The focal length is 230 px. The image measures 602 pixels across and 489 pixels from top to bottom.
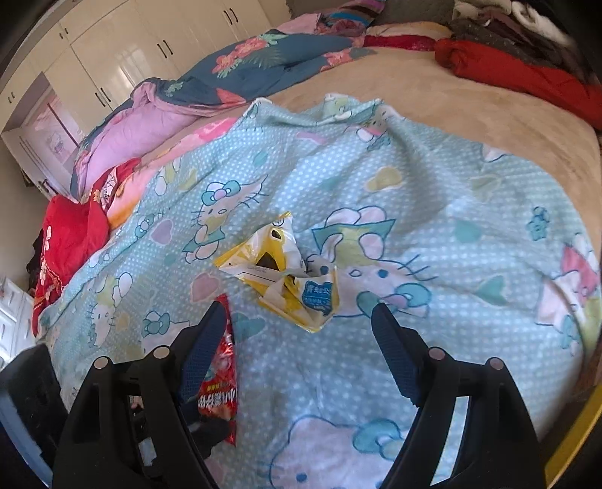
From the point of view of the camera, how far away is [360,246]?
0.165m

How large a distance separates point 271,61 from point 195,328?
755 millimetres

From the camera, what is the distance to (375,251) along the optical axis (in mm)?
158

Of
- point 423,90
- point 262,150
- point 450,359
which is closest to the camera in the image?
point 450,359

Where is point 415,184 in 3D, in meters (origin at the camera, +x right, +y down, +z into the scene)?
(0.095, -0.052, 0.168)

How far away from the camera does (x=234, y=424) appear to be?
11.5cm

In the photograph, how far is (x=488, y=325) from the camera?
0.096 metres

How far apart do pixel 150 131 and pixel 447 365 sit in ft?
3.620

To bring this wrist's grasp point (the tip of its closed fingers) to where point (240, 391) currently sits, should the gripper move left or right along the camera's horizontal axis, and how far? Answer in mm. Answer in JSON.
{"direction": "left", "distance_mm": 41}

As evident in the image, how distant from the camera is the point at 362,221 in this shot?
17.7 cm

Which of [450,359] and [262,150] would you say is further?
[262,150]

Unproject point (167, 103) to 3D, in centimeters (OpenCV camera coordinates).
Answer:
(-53.7, -58.7, 69.3)

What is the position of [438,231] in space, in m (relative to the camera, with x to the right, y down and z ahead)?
(0.094, -0.010, 0.136)

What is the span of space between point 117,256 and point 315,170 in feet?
1.142

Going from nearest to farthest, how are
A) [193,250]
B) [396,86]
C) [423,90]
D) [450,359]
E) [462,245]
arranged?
[450,359]
[462,245]
[193,250]
[423,90]
[396,86]

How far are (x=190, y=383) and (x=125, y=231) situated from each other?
0.366 metres

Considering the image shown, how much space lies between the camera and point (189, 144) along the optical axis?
39.9cm

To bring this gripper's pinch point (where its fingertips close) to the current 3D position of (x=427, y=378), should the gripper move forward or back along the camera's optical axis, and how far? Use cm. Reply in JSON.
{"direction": "back", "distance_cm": 6.7}

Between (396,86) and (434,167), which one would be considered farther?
(396,86)

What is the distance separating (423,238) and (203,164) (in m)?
0.279

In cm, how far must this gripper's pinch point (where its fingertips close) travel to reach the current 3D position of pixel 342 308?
3.0

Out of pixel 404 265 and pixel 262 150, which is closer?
pixel 404 265

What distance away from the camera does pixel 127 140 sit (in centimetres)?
71.7

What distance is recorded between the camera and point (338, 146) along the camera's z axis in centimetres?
22.2

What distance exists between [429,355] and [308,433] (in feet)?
0.288

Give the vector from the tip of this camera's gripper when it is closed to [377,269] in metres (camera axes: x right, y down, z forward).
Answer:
(0.051, -0.021, 0.019)

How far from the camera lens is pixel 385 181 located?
0.621ft
